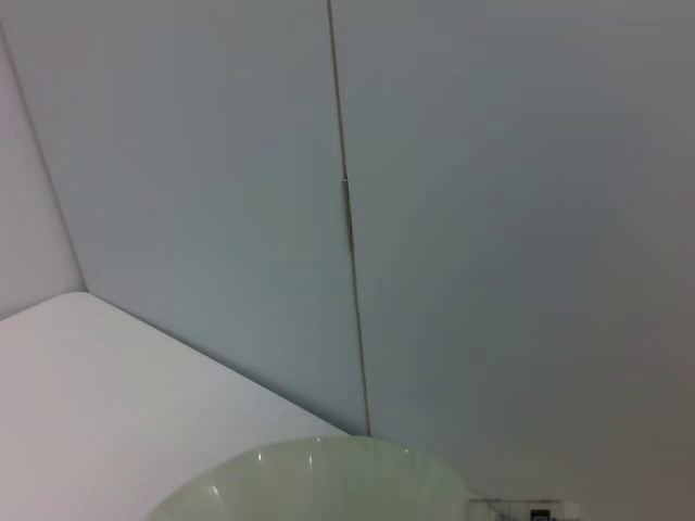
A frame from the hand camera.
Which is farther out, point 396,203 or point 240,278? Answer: Point 240,278 is deeper.
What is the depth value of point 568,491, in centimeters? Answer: I'd say 37.1 cm.
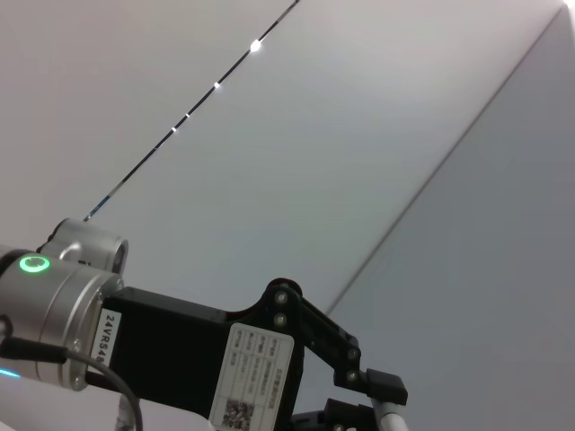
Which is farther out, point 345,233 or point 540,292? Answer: Point 345,233 is deeper.
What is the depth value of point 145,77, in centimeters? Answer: I'd say 70.7 cm.
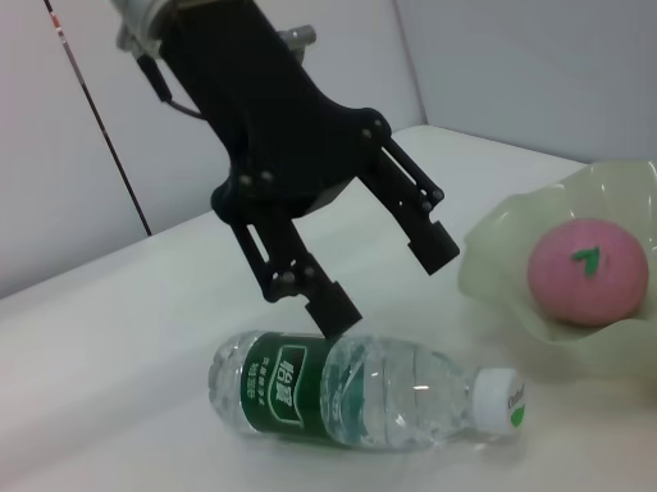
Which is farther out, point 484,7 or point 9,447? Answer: Point 484,7 is deeper.
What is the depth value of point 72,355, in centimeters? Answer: I'd say 63.6 cm.
